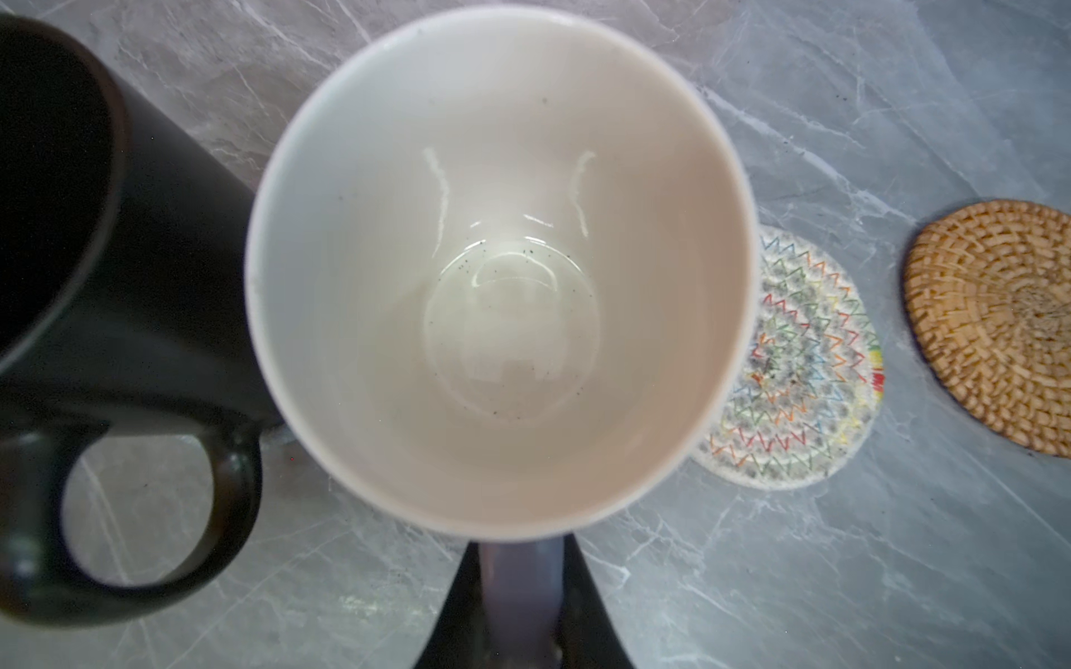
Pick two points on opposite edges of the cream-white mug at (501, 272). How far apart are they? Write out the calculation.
Real span ≈ 8.4 cm
Opposite edges: (252, 217), (751, 327)
Apparent span = sqrt((751 - 252)^2 + (327 - 217)^2) = 511 px
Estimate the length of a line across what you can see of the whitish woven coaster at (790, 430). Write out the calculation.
Real span ≈ 9.8 cm
Opposite edges: (767, 489), (835, 263)
Apparent span = sqrt((835 - 767)^2 + (489 - 263)^2) = 236 px
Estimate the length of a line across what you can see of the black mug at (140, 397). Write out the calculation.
Real span ≈ 10.9 cm
Opposite edges: (140, 96), (140, 615)
Apparent span = 615 - 96 = 519 px
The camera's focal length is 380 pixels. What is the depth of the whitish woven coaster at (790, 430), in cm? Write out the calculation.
Depth = focal length * real span / apparent span = 380 * 9.8 / 236 = 15.8 cm
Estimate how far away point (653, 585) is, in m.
0.143
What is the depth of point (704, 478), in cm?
15.2
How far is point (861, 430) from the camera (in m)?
0.149
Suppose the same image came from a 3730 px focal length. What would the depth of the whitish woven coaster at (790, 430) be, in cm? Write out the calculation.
Depth = focal length * real span / apparent span = 3730 * 9.8 / 236 = 154.9 cm
